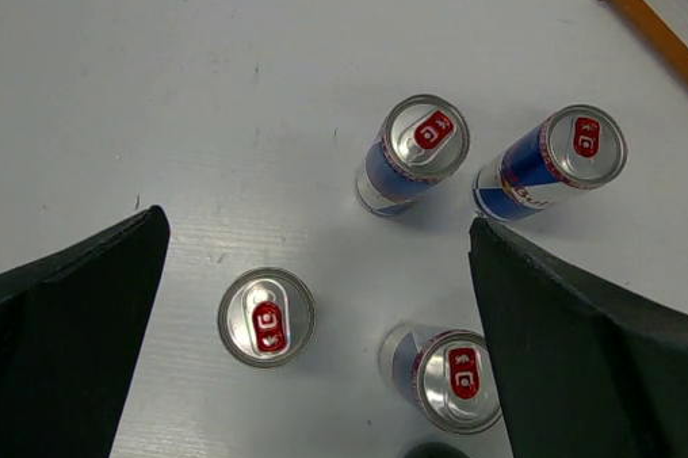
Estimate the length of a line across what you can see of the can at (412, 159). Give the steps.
Physical size ≈ 4.6 cm
Endpoints: (380, 127), (437, 184)
Apparent size = √((437 - 380)² + (184 - 127)²) = 81 px
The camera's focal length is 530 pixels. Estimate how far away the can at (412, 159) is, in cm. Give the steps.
Depth = focal length × physical size / apparent size = 530 × 4.6 / 81 = 30.1 cm
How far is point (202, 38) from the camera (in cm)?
45.5
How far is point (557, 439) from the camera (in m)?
0.090
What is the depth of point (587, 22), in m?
0.494
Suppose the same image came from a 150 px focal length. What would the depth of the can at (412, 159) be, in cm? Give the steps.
Depth = focal length × physical size / apparent size = 150 × 4.6 / 81 = 8.5 cm
